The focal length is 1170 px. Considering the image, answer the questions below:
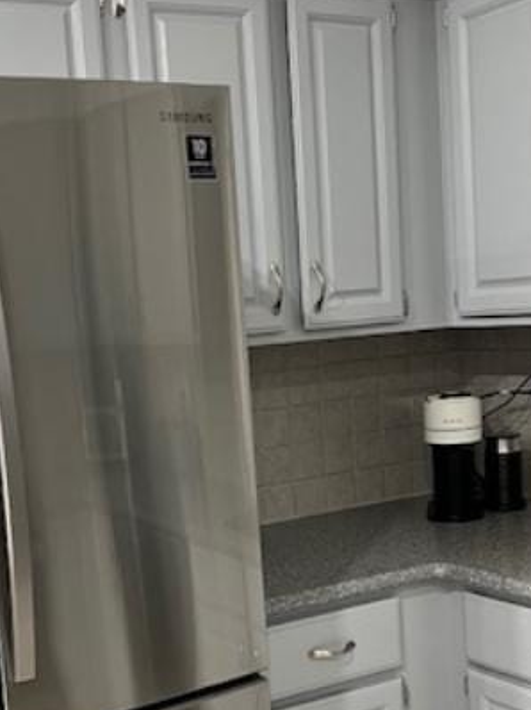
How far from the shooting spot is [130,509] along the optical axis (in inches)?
67.3

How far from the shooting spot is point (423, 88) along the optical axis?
9.21 feet

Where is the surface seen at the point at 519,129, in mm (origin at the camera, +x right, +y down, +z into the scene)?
(544, -478, 2625)

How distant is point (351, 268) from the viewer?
2686mm

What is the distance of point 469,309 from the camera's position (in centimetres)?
279

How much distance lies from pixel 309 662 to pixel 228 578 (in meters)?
0.59

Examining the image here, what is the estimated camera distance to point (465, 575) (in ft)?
8.01

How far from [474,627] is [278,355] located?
2.85 ft

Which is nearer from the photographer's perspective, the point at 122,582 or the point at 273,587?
the point at 122,582

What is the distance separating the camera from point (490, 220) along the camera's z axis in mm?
2718

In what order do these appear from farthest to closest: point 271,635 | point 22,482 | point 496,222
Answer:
point 496,222 → point 271,635 → point 22,482

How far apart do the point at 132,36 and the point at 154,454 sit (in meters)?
1.02

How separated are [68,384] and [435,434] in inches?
54.4

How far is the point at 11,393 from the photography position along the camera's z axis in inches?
62.1

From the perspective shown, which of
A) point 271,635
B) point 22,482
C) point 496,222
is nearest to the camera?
point 22,482

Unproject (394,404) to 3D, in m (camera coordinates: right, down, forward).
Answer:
(0.35, 0.14, 3.19)

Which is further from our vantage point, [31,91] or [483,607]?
[483,607]

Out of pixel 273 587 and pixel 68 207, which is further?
pixel 273 587

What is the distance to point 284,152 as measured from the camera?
2589 millimetres

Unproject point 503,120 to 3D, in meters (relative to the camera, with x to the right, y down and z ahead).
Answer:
(0.52, -0.51, 2.67)

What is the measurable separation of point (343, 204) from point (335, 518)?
816 millimetres

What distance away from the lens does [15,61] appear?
7.41 feet

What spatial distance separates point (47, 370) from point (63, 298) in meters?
0.10
